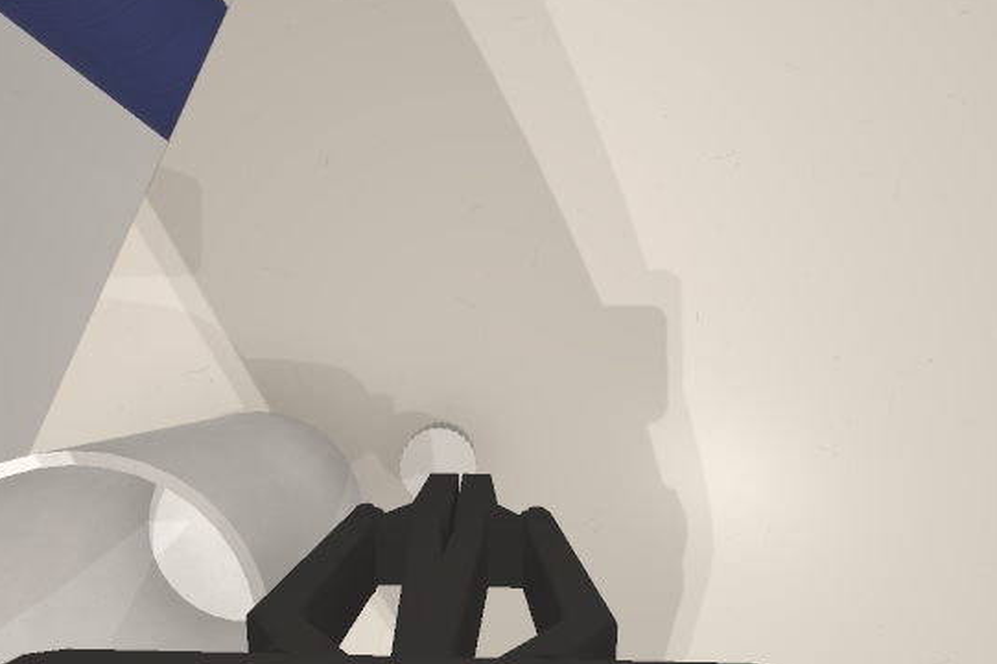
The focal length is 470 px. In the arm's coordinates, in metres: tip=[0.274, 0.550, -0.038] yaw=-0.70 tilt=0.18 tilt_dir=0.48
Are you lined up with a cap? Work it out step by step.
Cap: at (437, 454)
Going straight down, the gripper lands at: (460, 473)
Gap right in the image ≈ -0.009 m
Gap up in the image ≈ 0.006 m
Image right, in the arm's axes = (cos(yaw), sin(yaw)) = (cos(-0.70), sin(-0.70)) = (0.765, -0.644)
Image up, in the arm's axes = (-sin(yaw), cos(yaw)) = (0.644, 0.765)
Move = gap right · image right + gap up · image up = -0.009 · (0.765, -0.644) + 0.006 · (0.644, 0.765) = (-0.003, 0.010) m
New position = tip + move = (0.274, 0.550) + (-0.003, 0.010) = (0.271, 0.560) m
Distance to move = √((-0.003)² + 0.010²) = 0.010 m
Lined up (within 0.02 m)? 0.010 < 0.02, so yes
